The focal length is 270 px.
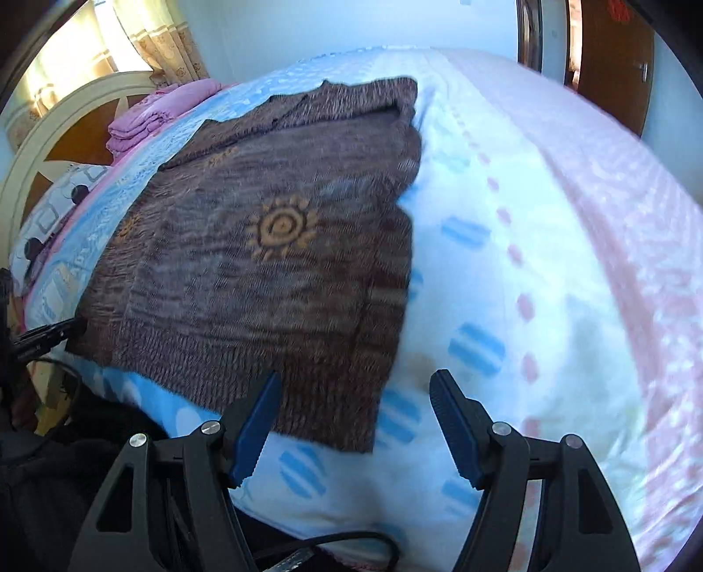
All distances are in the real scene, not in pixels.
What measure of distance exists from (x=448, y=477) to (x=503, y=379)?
4.9 cm

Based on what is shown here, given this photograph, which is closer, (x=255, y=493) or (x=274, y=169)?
(x=255, y=493)

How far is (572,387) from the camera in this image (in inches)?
3.64

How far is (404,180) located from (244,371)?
6.47 inches

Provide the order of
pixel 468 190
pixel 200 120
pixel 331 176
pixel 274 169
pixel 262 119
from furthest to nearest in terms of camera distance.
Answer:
1. pixel 200 120
2. pixel 262 119
3. pixel 274 169
4. pixel 331 176
5. pixel 468 190

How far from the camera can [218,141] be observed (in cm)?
34.2

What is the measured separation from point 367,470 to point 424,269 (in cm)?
10.4

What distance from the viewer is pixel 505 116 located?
24.5 cm

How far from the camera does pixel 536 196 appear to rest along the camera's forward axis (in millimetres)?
157

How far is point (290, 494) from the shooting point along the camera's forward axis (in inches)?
3.96

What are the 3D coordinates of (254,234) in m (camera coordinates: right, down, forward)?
(-0.071, -0.048, 0.178)

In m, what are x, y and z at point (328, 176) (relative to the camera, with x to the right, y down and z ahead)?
(-0.020, -0.096, 0.190)

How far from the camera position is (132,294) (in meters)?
0.173

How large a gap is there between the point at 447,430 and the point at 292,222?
0.510ft

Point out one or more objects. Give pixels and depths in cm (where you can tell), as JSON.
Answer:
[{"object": "sweater", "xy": [273, 247], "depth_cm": 16.9}, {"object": "headboard", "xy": [66, 128]}]

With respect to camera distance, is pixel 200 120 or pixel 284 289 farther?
pixel 200 120

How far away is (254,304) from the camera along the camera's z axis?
0.152 meters

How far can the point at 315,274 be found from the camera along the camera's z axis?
153 mm
